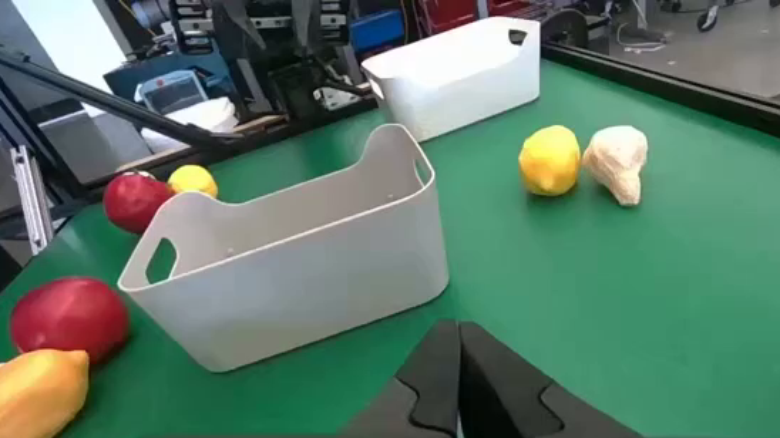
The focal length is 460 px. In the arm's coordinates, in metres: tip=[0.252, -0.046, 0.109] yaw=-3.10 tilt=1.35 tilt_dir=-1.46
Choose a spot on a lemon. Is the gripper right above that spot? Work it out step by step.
Lemon: at (550, 154)
Spot straight below the gripper: below the image
Gap right in the image ≈ 0.070 m
Gap up in the image ≈ 0.253 m
Image right, in the arm's axes = (cos(yaw), sin(yaw)) = (cos(-3.10), sin(-3.10)) = (-0.999, -0.042)
Image up, in the arm's axes = (-sin(yaw), cos(yaw)) = (0.042, -0.999)
Move = gap right × image right + gap up × image up = 0.070 × (-0.999, -0.042) + 0.253 × (0.042, -0.999) = (-0.059, -0.256) m
Target = tip + move = (0.252, -0.046) + (-0.059, -0.256) = (0.193, -0.302) m
Length of the move = √((-0.059)² + (-0.256)²) = 0.263 m
Lined up (within 0.02 m)? 0.263 ≥ 0.02, so no
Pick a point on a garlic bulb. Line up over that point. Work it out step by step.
Garlic bulb: at (617, 151)
Spot straight below the gripper: below the image
Gap right in the image ≈ 0.114 m
Gap up in the image ≈ 0.241 m
Image right, in the arm's axes = (cos(yaw), sin(yaw)) = (cos(-3.10), sin(-3.10)) = (-0.999, -0.042)
Image up, in the arm's axes = (-sin(yaw), cos(yaw)) = (0.042, -0.999)
Move = gap right × image right + gap up × image up = 0.114 × (-0.999, -0.042) + 0.241 × (0.042, -0.999) = (-0.104, -0.246) m
Target = tip + move = (0.252, -0.046) + (-0.104, -0.246) = (0.148, -0.292) m
Length of the move = √((-0.104)² + (-0.246)²) = 0.267 m
Lined up before the move (within 0.02 m)? 0.267 ≥ 0.02, so no
